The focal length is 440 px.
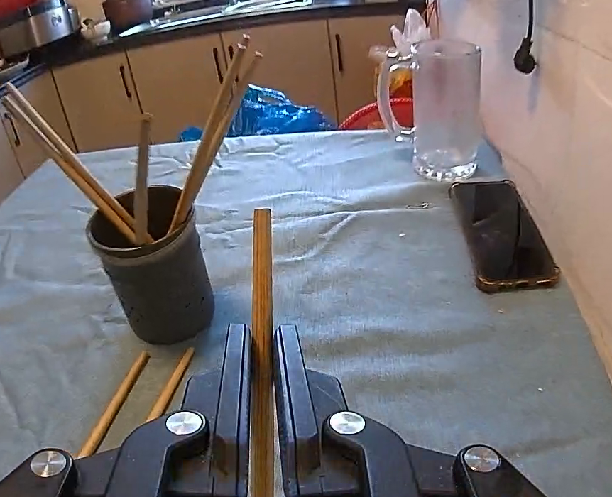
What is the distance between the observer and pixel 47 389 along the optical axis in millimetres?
292

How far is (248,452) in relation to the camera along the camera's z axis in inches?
3.00

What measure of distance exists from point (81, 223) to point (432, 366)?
16.84 inches

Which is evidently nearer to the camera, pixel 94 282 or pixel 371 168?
pixel 94 282

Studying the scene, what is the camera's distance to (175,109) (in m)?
1.530

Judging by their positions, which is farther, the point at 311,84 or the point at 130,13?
the point at 130,13

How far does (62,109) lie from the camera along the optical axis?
1.520 m

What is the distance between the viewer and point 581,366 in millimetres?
273

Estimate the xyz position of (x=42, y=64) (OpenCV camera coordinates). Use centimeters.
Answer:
(-101.2, -71.2, 135.8)

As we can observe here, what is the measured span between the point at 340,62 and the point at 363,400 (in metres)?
1.343

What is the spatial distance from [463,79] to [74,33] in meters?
1.720

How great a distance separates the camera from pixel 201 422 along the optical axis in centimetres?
7.9

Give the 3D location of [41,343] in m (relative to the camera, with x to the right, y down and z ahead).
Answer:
(-0.232, 0.089, 0.330)

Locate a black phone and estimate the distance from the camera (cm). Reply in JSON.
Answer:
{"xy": [505, 234], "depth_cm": 39.1}

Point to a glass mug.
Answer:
(444,110)

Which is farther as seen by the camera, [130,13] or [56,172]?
[130,13]

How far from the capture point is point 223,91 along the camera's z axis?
0.255 meters

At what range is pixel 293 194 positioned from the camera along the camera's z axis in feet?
1.619

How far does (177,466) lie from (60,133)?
71.32 inches
